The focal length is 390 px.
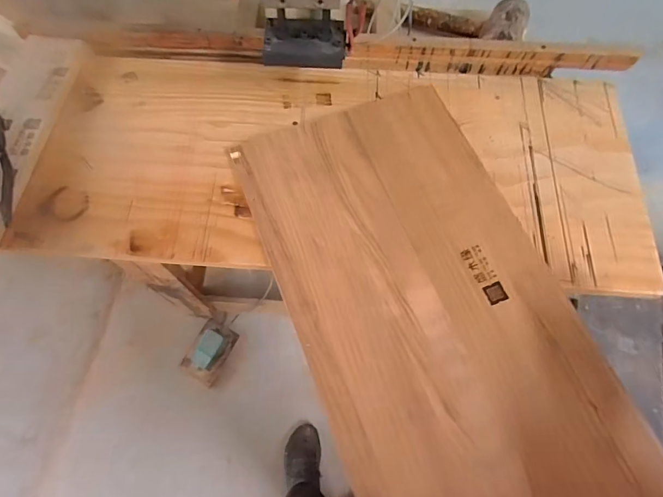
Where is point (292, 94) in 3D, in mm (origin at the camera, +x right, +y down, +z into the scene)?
(-58, -223, 564)

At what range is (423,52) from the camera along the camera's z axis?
0.58 meters

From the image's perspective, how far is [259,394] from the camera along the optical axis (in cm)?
116.1

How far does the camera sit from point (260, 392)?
116.3 centimetres

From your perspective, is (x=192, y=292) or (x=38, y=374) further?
(x=38, y=374)

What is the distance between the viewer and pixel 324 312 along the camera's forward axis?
442mm

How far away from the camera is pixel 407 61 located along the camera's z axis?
0.60 meters

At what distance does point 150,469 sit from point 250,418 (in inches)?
12.27

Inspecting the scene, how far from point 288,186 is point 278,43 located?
0.552ft

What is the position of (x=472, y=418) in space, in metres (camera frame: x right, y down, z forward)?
(0.142, 0.173, 0.412)

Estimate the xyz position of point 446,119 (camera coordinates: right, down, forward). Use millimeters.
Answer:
(154, -175, 544)

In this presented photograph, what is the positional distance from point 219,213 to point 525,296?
0.38m

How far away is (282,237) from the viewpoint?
0.47 meters

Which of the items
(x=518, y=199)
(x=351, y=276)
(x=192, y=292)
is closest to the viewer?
(x=351, y=276)

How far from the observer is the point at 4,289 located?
110.1 centimetres

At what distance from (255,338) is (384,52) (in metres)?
0.89

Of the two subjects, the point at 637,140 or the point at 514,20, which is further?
the point at 637,140

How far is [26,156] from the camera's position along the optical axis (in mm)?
486

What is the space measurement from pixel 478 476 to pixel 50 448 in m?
1.20

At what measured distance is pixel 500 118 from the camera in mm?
565

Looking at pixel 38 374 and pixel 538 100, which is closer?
pixel 538 100

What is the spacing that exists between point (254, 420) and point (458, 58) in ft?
3.43

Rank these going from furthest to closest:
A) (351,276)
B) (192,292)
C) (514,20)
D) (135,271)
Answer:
1. (192,292)
2. (135,271)
3. (514,20)
4. (351,276)
